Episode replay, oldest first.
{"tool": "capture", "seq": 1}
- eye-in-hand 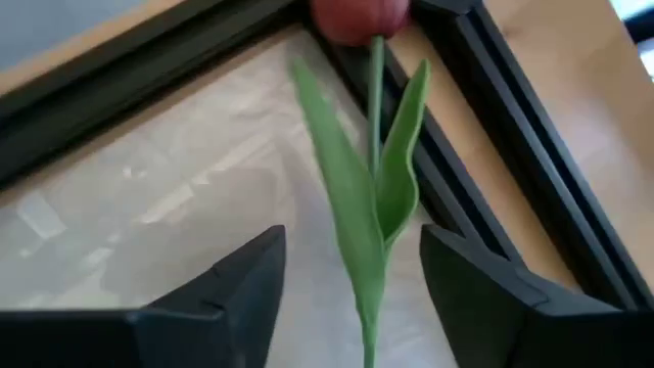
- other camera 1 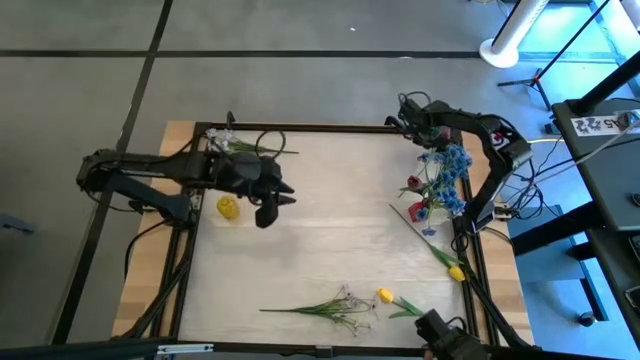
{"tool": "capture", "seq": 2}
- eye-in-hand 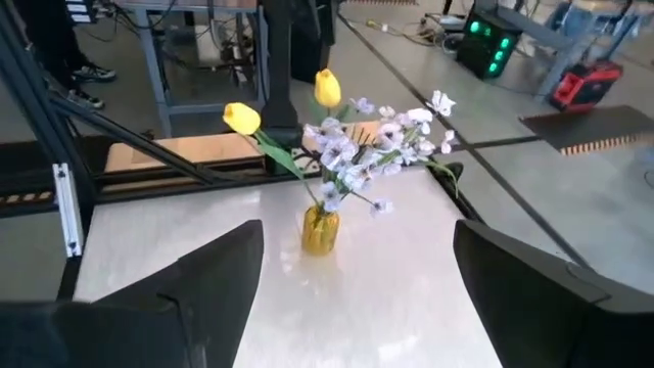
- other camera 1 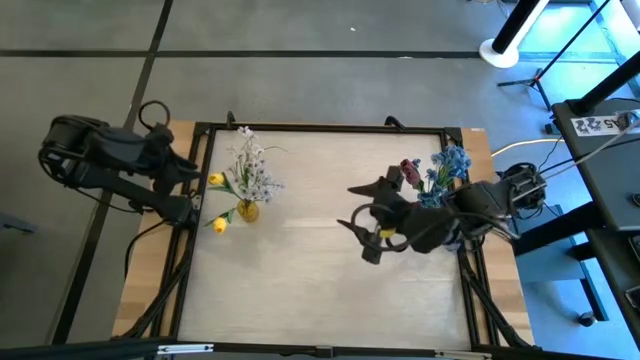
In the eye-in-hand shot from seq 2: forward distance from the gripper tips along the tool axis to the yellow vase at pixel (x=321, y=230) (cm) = 39.3
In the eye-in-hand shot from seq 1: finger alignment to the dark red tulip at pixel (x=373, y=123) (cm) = right by 0.9, up by 3.0
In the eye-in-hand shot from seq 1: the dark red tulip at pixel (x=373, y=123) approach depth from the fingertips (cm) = 4.2
